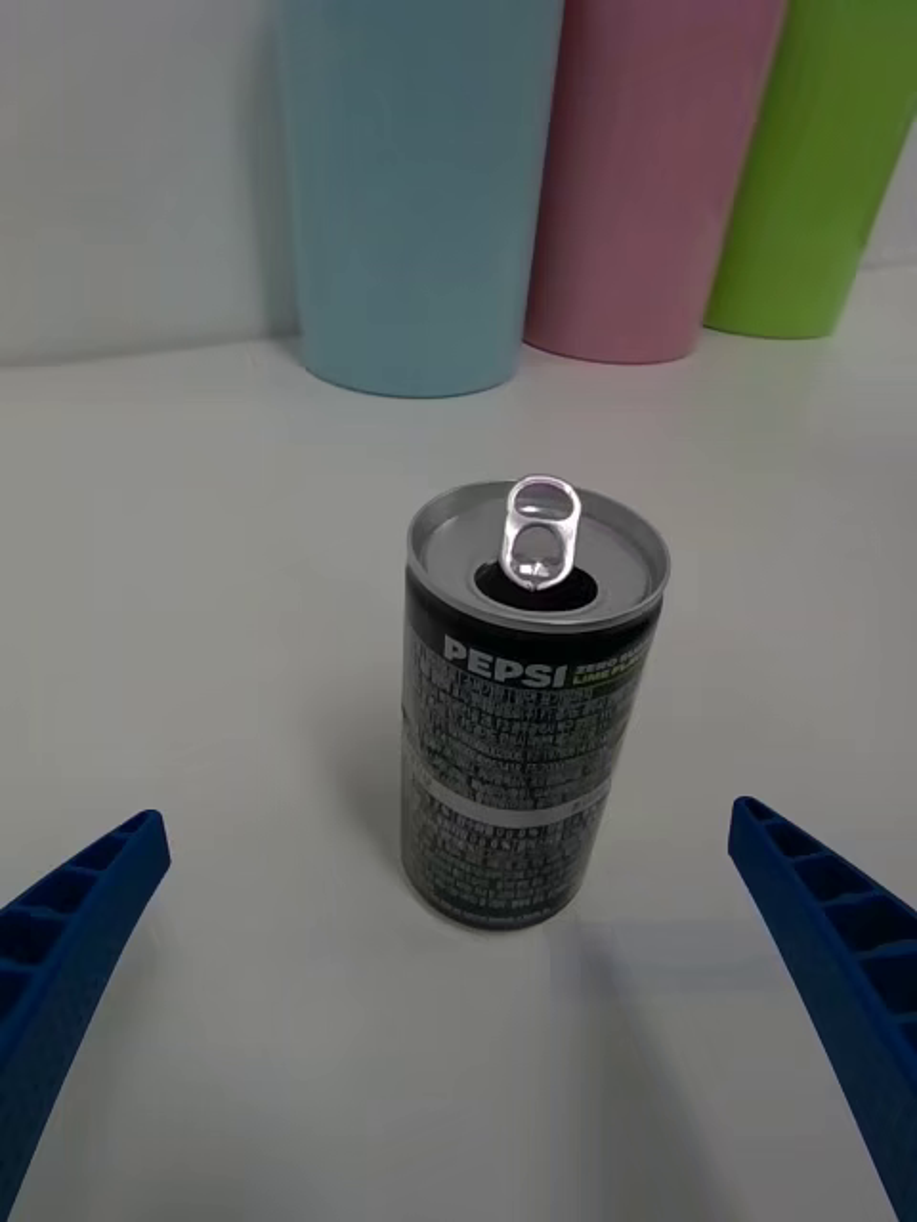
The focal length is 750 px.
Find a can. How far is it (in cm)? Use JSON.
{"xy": [526, 642], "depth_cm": 13.4}
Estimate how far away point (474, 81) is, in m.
0.369
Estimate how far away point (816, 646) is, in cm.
28.3
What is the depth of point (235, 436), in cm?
41.6
